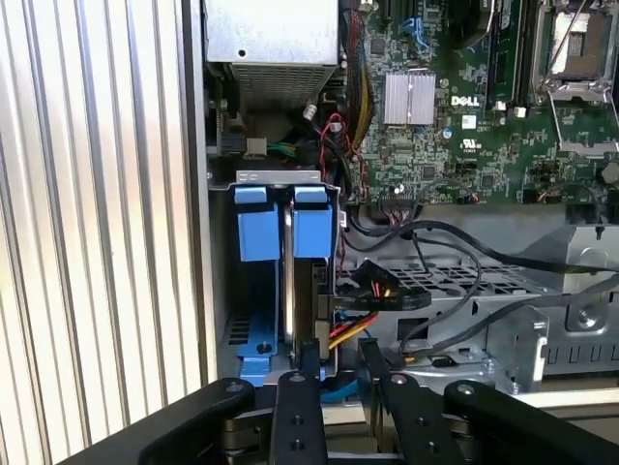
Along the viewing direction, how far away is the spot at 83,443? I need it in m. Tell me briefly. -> That's 0.206 meters.
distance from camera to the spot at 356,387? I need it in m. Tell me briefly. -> Somewhere near 0.225 meters.
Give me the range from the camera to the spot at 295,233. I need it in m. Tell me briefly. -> The spot at 295,233 sits about 0.206 meters away.
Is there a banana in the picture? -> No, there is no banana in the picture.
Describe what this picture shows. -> A black gripper reaches into an open computer case with a green circuit board, blue plastic brackets and bundles of cables, next to a ridged metallic surface on the left.
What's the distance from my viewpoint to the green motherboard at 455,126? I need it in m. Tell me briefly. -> 0.343 meters or so.
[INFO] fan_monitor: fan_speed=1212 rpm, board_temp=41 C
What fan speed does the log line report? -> The log line reports a fan speed of 1212 rpm.
